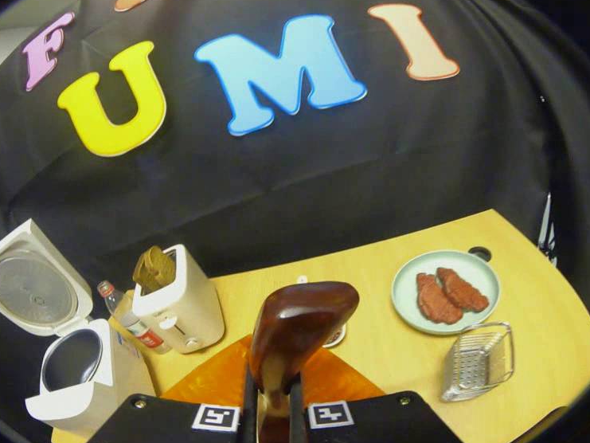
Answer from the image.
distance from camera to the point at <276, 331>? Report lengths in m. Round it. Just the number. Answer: 0.07
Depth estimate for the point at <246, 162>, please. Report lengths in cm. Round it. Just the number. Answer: 59
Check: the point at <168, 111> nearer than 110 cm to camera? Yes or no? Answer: yes
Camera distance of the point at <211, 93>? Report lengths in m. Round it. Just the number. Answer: 0.50
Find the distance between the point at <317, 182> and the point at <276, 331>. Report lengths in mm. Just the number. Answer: 575
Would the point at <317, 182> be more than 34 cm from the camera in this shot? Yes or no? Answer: yes
